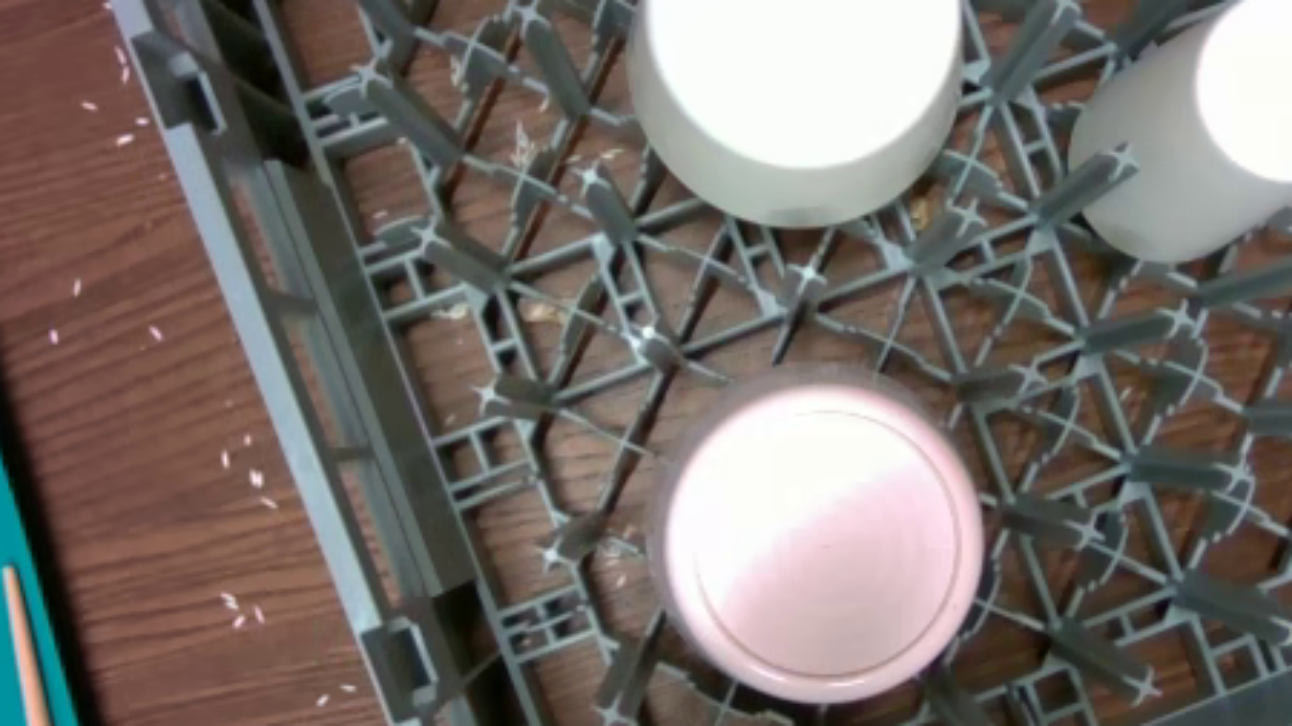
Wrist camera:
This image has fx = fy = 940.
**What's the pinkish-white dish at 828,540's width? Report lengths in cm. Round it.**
~10 centimetres.

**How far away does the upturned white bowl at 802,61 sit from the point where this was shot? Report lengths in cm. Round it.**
~28 centimetres.

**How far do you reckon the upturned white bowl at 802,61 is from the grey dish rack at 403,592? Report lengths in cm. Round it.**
~21 centimetres.

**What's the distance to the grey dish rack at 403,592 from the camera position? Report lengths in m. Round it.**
~0.30 metres.

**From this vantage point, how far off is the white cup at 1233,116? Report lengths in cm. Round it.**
~26 centimetres.

